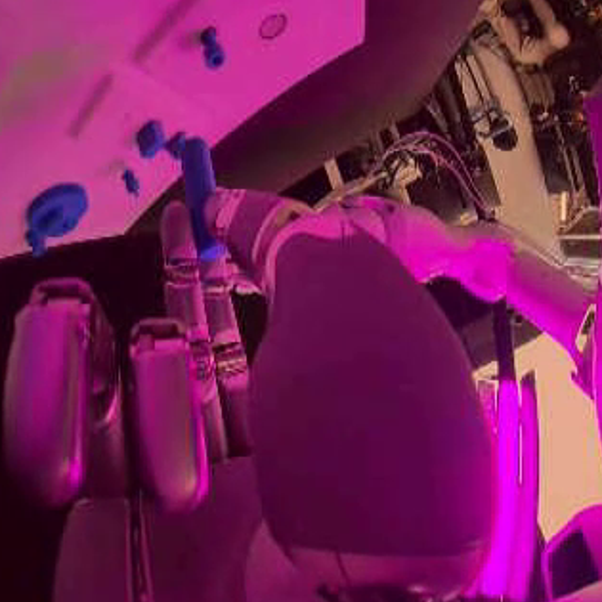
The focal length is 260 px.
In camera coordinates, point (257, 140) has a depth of 336mm.
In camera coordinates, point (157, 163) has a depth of 233mm.
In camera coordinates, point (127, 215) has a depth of 296mm.
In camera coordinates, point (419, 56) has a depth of 307mm.
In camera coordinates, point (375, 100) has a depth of 408mm.
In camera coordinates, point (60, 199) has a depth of 154mm.
